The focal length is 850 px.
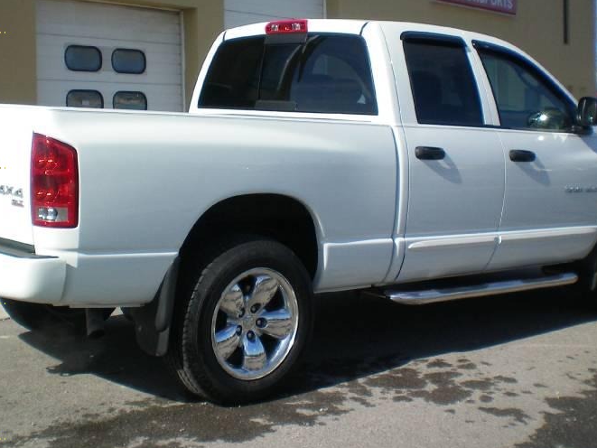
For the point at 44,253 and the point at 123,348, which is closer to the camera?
the point at 44,253

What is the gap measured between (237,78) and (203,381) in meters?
2.46

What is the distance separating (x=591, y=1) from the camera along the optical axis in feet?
74.2

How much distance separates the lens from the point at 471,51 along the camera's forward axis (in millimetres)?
5635

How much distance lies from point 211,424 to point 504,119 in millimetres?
2932

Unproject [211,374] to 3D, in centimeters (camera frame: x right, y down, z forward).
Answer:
(-43, 74, 418)

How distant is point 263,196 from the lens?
14.5 feet

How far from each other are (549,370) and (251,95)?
2591 mm

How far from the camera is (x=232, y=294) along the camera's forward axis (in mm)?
4279

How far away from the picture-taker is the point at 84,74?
428 inches

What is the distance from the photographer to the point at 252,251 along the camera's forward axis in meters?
4.26

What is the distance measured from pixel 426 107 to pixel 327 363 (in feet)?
5.51

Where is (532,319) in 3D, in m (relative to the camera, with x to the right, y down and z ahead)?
(1.78, 0.72, 6.54)

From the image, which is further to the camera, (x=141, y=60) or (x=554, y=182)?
(x=141, y=60)

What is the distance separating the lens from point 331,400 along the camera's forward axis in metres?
4.54

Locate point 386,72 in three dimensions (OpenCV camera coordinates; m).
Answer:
(0.52, -0.90, 5.05)

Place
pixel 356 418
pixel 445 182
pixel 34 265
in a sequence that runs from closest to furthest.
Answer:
pixel 34 265 < pixel 356 418 < pixel 445 182

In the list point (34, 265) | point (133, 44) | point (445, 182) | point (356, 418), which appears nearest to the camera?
point (34, 265)

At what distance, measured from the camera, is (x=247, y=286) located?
4.38m

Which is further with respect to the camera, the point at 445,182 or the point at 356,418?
the point at 445,182

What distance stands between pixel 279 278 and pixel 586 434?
1670mm

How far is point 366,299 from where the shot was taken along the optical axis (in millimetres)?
7050

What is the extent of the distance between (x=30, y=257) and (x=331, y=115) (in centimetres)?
221
